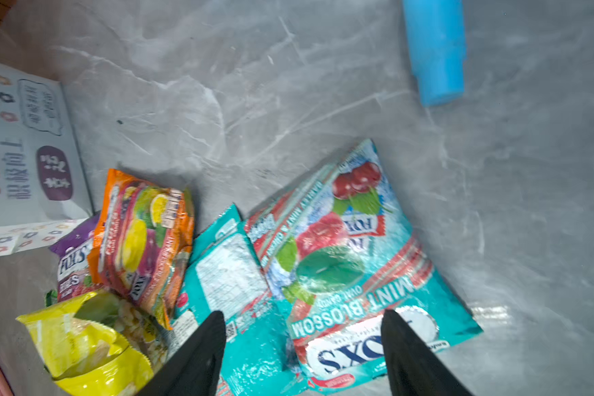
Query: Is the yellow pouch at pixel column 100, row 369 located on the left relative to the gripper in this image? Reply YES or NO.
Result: YES
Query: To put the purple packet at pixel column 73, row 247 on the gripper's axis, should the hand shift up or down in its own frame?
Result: The gripper should go down.
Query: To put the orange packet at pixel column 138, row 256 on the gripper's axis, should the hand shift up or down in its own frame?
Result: It's down in the gripper's frame.
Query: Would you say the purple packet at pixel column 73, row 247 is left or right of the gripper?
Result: That's left.
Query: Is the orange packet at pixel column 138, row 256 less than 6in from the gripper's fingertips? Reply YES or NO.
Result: NO
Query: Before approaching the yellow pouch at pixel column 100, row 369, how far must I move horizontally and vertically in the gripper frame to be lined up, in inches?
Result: The gripper should go 6.8in to the left and 5.2in down.
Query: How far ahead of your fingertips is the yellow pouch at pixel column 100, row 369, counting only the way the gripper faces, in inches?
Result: Roughly 2.1in.
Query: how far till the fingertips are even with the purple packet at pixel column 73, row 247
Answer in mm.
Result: The purple packet at pixel column 73, row 247: 201mm.
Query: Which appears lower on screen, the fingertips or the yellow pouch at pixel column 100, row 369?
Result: In the shot, the yellow pouch at pixel column 100, row 369 appears lower than the fingertips.
